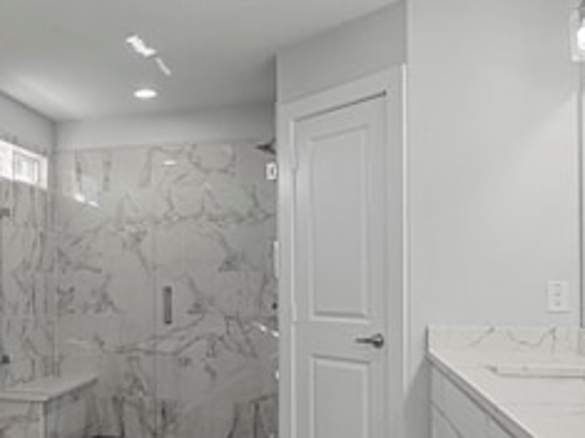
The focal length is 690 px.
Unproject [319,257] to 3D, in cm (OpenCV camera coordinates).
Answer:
(11, 21, 378)

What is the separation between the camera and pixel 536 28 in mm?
3393

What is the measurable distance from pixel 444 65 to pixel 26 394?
118 inches

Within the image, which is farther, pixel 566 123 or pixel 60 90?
pixel 60 90

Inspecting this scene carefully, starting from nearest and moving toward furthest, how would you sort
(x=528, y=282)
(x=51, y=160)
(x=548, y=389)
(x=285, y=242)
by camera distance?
(x=548, y=389), (x=528, y=282), (x=285, y=242), (x=51, y=160)

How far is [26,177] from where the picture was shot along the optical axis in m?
4.80

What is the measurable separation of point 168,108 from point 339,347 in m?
2.42

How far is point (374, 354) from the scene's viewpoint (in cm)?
351

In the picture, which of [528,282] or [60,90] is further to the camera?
[60,90]

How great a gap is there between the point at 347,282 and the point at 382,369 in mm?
459

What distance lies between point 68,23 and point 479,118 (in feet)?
6.30

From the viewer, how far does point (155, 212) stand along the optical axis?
5279 mm

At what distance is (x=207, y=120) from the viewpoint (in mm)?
5326

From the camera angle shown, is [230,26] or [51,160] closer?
[230,26]

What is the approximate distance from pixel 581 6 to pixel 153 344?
349 cm

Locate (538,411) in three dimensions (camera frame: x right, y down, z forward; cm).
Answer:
(59, 49, 194)

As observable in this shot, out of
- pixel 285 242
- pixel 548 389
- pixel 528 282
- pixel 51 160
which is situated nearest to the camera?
pixel 548 389

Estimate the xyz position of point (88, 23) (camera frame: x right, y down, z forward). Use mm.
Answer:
(-1001, -959, 3329)

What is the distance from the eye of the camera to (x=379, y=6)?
350cm

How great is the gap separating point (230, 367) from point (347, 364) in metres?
1.77

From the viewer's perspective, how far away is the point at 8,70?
3963mm

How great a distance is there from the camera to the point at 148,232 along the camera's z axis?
5.28 m

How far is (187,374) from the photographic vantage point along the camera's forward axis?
17.0 feet
